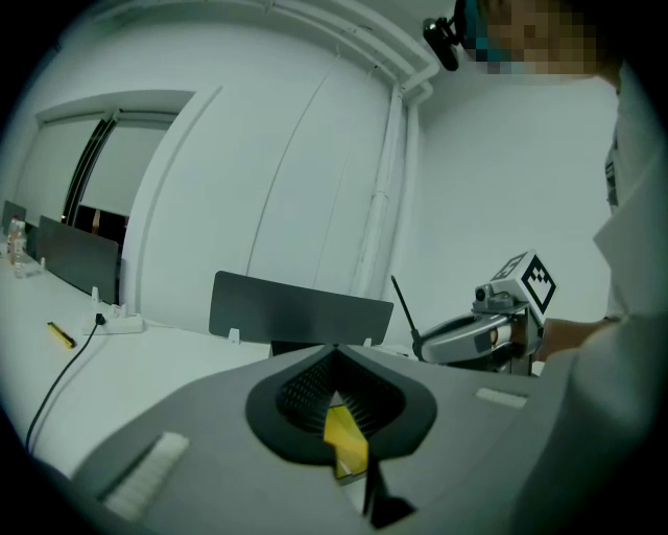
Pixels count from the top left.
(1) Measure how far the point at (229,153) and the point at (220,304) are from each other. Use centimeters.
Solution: My estimate is 63.0 cm.
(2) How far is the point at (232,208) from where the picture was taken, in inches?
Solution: The point at (232,208) sits about 22.0 in away.
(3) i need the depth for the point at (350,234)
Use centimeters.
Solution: The point at (350,234) sits about 80.7 cm away.
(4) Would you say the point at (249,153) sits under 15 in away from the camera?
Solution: No
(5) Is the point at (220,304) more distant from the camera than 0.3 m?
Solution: Yes
